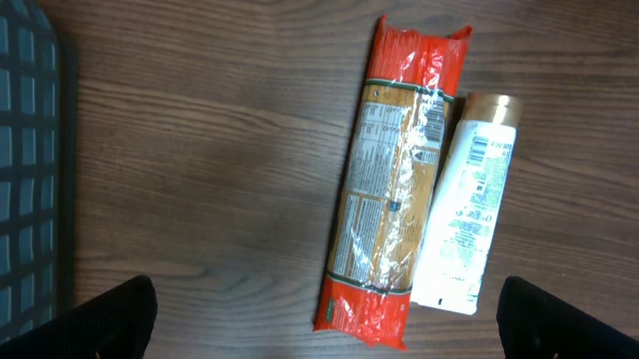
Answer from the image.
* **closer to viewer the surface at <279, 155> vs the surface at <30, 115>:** The surface at <30, 115>
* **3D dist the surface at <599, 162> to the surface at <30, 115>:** 50.5 cm
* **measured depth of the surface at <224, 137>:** 31.1 cm
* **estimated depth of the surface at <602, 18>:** 31.8 cm
